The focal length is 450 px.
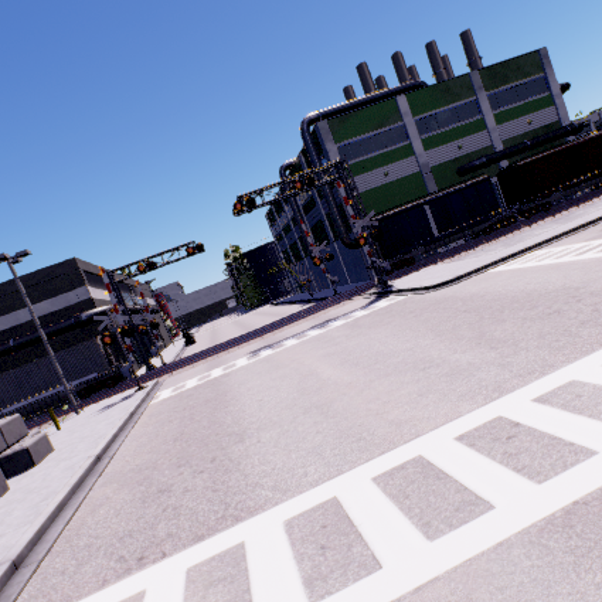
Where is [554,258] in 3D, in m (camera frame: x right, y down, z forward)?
(10.39, -1.69, 18.60)

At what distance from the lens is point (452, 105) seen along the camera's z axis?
44006 mm

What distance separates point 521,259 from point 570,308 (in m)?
11.5

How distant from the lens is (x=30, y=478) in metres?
14.3

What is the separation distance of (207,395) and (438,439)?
12785mm

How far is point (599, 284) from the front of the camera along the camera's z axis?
1214cm

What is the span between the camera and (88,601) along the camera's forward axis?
610cm

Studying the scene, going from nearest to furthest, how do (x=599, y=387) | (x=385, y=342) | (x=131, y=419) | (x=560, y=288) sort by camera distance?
(x=599, y=387) < (x=560, y=288) < (x=385, y=342) < (x=131, y=419)

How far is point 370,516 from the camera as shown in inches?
219

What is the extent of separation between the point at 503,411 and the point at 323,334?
15.4 metres

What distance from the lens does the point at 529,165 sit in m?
39.7

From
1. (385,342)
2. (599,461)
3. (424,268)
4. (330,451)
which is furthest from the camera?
(424,268)

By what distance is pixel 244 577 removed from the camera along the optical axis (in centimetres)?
529

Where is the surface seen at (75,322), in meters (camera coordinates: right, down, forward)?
(-17.75, 1.77, 35.85)

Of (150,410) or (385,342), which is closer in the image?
(385,342)

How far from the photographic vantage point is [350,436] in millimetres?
8305

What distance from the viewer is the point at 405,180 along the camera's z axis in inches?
1691

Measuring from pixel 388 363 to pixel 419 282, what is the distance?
14.6 metres

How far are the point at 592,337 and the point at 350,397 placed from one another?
5.12m

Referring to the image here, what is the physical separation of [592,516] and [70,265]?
3965cm

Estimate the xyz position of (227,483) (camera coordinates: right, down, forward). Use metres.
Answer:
(-1.38, 3.45, 8.35)

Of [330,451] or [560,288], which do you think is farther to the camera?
[560,288]

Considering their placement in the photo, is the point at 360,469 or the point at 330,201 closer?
the point at 360,469
